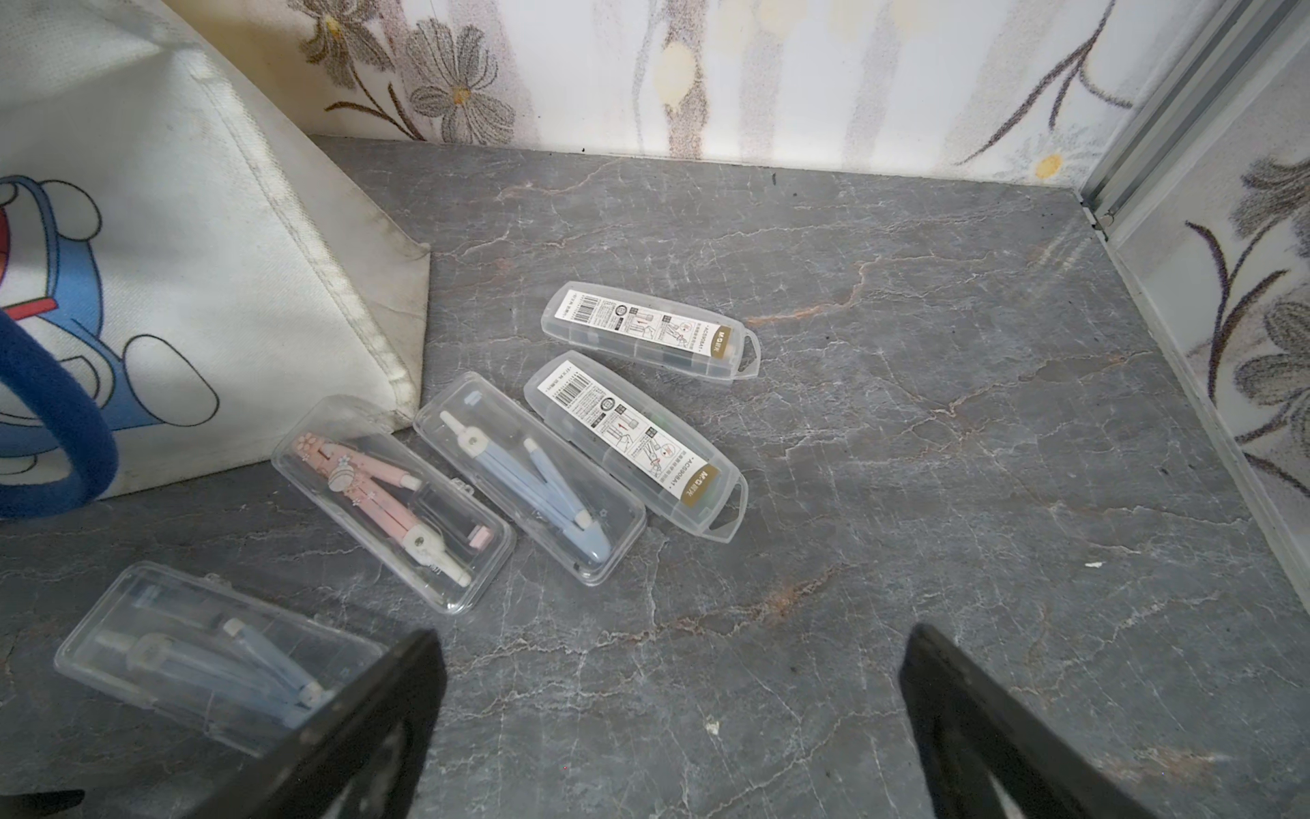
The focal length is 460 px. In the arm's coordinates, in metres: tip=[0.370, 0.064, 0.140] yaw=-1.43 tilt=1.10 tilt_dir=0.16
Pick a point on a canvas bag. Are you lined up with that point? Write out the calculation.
Canvas bag: at (213, 234)
Spot straight below the gripper: (675, 717)
Offset right in the image ≈ -0.198 m
Offset up in the image ≈ 0.152 m
Image right, in the arm's axes = (cos(yaw), sin(yaw)) = (cos(-1.43), sin(-1.43)) = (0.140, -0.990)
Image up, in the arm's axes = (-sin(yaw), cos(yaw)) = (0.990, 0.140)
Move = offset right * image right + offset up * image up = -0.198 * (0.140, -0.990) + 0.152 * (0.990, 0.140) = (0.123, 0.217) m
New position = tip + move = (0.370, 0.064) + (0.123, 0.217) = (0.493, 0.281) m
Length of the move = sqrt(0.123^2 + 0.217^2) = 0.249 m
Lined up (within 0.02 m)? 0.249 >= 0.02, so no
